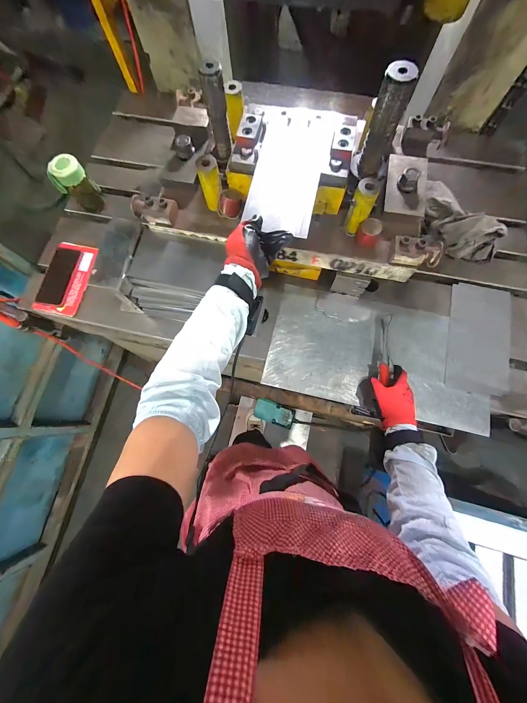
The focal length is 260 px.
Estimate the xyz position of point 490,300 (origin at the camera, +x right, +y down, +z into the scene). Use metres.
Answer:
(0.537, -0.122, 0.616)

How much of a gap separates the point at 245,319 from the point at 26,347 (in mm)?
1080

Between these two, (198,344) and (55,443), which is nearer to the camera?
(198,344)

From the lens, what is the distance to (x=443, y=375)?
0.595 meters

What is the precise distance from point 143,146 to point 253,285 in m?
0.883

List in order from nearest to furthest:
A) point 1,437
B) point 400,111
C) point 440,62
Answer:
point 400,111, point 440,62, point 1,437

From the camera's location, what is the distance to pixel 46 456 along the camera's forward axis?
4.136ft

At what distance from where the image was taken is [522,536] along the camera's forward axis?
1064 mm

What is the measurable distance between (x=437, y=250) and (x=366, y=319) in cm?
19.0

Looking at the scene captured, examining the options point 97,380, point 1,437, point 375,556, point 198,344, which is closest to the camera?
point 375,556

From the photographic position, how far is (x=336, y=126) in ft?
1.636

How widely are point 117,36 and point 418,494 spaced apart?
5.043ft

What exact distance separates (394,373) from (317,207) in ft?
1.266

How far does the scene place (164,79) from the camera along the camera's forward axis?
823 mm

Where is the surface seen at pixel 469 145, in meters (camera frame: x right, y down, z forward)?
(0.614, -0.613, 0.775)

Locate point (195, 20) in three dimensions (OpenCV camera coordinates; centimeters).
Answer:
(-18.2, -87.9, 69.2)

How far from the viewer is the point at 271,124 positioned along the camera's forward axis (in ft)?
1.673

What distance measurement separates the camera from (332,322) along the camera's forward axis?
0.626 metres

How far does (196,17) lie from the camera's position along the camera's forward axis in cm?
69.3

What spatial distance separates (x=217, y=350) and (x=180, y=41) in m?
0.986

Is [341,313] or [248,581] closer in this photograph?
[248,581]

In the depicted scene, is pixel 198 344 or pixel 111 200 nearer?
pixel 198 344

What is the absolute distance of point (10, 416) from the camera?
0.999 meters
